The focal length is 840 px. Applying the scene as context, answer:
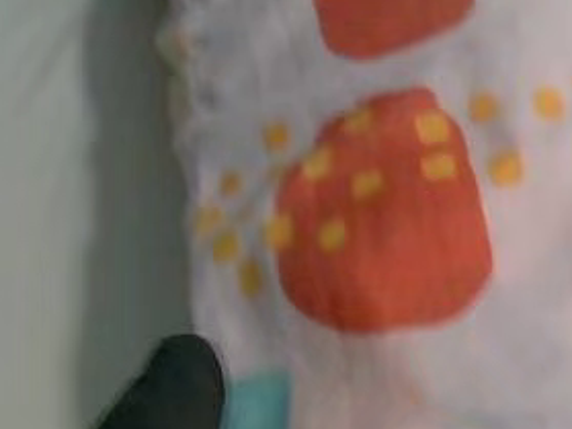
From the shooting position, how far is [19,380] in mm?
333

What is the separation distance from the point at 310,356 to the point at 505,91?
84mm

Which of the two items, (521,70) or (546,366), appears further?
(521,70)

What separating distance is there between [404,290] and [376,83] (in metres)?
0.066

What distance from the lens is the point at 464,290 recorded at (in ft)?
0.610

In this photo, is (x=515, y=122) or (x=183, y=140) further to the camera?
(x=183, y=140)

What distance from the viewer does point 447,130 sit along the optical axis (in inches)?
8.25

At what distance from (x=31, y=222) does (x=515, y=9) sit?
9.22 inches

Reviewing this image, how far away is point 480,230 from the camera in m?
0.192

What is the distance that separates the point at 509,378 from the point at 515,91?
7.6 cm

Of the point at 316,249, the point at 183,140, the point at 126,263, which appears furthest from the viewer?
the point at 126,263

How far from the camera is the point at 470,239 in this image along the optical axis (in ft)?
0.629

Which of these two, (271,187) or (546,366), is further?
(271,187)

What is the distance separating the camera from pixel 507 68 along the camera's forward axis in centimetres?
21.6

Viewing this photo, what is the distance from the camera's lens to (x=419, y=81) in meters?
0.223

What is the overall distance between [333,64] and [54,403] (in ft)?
0.586

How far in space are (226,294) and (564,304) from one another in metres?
0.087

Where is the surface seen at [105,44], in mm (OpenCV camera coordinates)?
(-91, -86, 434)

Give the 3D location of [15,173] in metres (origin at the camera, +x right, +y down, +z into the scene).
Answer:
(-0.122, -0.018, 0.388)

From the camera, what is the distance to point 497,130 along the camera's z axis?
8.10 inches

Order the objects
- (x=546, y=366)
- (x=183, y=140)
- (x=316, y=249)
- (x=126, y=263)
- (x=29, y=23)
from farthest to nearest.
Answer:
(x=29, y=23), (x=126, y=263), (x=183, y=140), (x=316, y=249), (x=546, y=366)

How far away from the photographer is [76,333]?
0.345m

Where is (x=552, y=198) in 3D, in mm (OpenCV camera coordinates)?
(63, -4, 194)
